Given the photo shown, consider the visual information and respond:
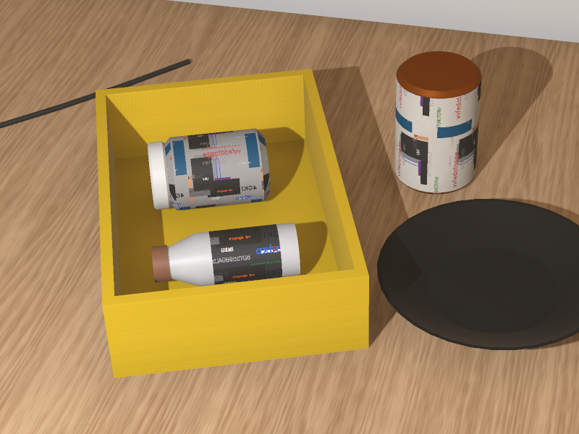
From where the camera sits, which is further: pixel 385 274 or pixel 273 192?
pixel 273 192

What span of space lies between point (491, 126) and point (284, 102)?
0.205 metres

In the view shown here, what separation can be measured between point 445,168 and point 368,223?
0.084m

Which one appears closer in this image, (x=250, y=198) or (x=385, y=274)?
(x=385, y=274)

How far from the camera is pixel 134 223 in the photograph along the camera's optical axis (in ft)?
3.891

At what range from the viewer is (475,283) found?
1106mm

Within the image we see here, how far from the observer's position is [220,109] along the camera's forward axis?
4.093 ft

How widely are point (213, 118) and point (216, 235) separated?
0.619 feet

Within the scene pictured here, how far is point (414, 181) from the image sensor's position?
120.4 cm

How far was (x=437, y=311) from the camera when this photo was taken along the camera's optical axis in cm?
108.0

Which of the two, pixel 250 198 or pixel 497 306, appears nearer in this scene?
pixel 497 306

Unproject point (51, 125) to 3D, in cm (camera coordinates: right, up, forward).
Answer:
(-23.4, 9.0, 132.0)

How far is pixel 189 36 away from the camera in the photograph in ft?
4.748

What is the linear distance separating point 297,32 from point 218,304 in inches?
20.30

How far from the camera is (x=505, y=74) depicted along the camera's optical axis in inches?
53.71

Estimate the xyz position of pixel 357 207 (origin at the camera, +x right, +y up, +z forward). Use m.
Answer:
(0.060, 0.008, 1.198)

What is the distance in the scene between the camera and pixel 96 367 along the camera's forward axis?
1.048 m
